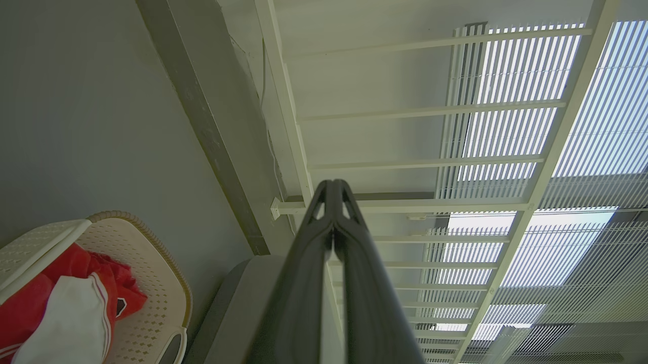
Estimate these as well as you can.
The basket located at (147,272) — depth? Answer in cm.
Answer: approximately 43.1 centimeters
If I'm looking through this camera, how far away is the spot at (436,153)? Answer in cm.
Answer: approximately 106.1 centimeters
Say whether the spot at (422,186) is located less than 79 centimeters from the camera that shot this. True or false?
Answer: false
